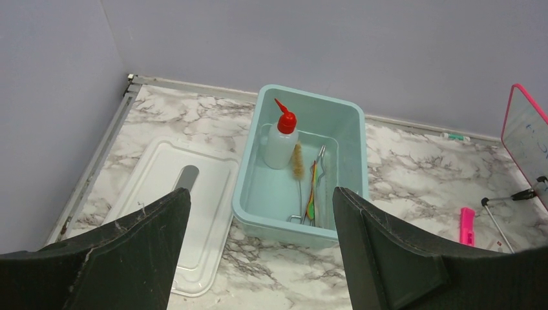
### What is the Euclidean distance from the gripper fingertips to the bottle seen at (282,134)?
39.3 centimeters

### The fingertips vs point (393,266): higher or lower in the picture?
higher

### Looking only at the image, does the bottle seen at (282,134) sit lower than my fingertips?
no

